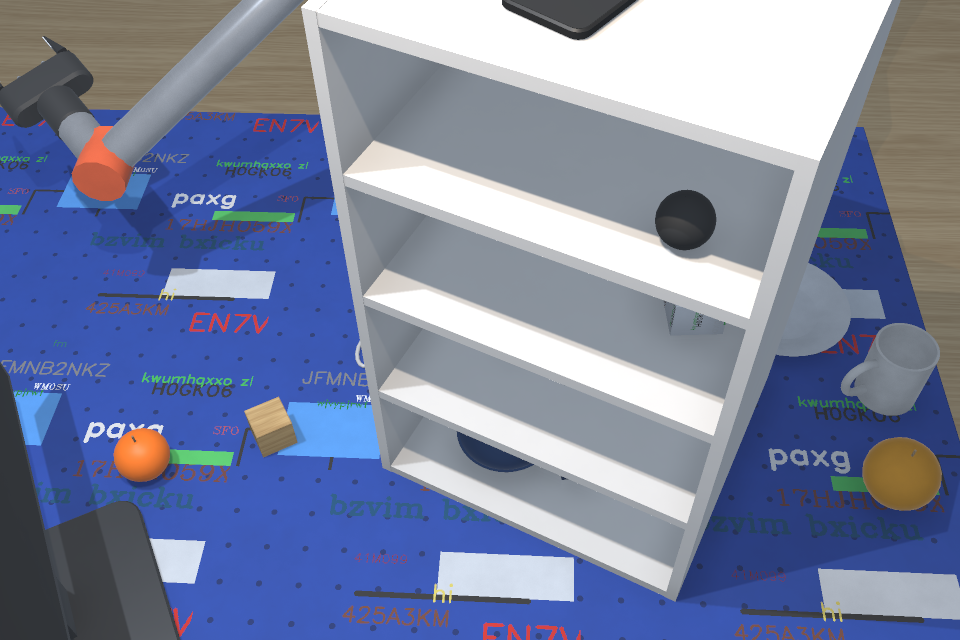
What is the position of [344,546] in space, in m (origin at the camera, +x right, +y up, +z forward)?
(-0.145, -0.243, 1.044)

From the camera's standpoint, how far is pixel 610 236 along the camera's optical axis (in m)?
0.714

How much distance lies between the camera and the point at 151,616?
98.7cm

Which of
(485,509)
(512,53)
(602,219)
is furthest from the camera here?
(485,509)

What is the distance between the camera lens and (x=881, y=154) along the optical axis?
8.404ft

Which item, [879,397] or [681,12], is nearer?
[681,12]

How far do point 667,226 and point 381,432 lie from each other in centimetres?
47.4

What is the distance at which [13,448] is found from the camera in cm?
96.8

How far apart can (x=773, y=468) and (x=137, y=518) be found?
706 millimetres

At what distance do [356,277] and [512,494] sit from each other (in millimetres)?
345

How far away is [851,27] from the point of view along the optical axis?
630 mm

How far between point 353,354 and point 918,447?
0.654 m

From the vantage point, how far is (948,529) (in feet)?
3.431

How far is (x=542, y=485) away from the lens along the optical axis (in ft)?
3.527

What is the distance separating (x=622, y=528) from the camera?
1040mm

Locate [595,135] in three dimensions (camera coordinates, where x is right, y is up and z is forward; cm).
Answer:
(9.3, 14.9, 78.8)

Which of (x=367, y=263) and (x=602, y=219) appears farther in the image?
(x=367, y=263)
